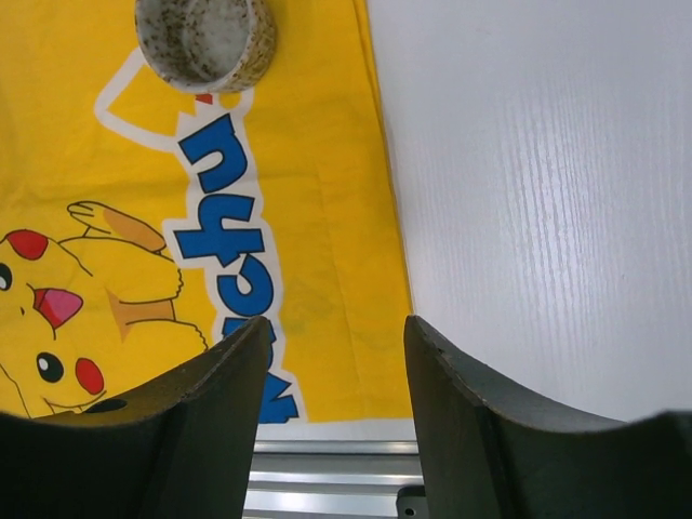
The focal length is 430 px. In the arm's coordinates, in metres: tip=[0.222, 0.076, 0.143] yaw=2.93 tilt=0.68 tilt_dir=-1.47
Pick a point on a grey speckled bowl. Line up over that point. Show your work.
Grey speckled bowl: pixel (205, 45)
Going straight down, the gripper lands at: (387, 249)
Offset right in the image ~ -0.116 m
Offset up in the image ~ 0.124 m
Image right, in the arm's axes = (cos(yaw), sin(yaw)) = (cos(2.93), sin(2.93)) = (-0.978, 0.210)
Image up, in the arm's axes = (-sin(yaw), cos(yaw)) = (-0.210, -0.978)
Move = offset right * image right + offset up * image up = -0.116 * (-0.978, 0.210) + 0.124 * (-0.210, -0.978) = (0.087, -0.146) m
New position = tip + move = (0.222, 0.076) + (0.087, -0.146) = (0.309, -0.070) m
Length of the move = sqrt(0.087**2 + (-0.146)**2) = 0.170 m
Lined up already (within 0.02 m)? 0.170 >= 0.02, so no
